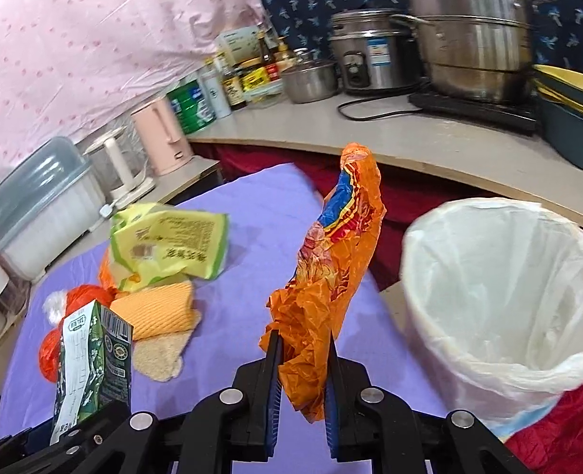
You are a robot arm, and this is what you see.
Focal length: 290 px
### How far would I have to move to get from the white-lined trash bin @ 513,290 to the crumpled orange snack bag @ 328,280 in a straight line, in centimetres?
Straight line: 38.1 cm.

### Find the real distance, not the image one, between the curved counter @ 442,147 and point 279,151. I need it in centimetres.
Close to 40.4 cm.

### What is the depth value of point 315,450, in centimetres?
About 17.9 cm.

### Along the viewing direction, how far away is the white-lined trash bin @ 513,290, in centimetres?
I'd say 33.3 cm.

### How far away does the curved counter @ 442,147 sit from the point where this was shot, in centimetres?
The depth is 41.2 cm.

### So how far is point 228,24 from point 67,198, in centimetres?
Somewhere around 94.9 cm.

### What's the range from the camera to the crumpled orange snack bag @ 328,280, in centimetres?
Maybe 11.4 cm.

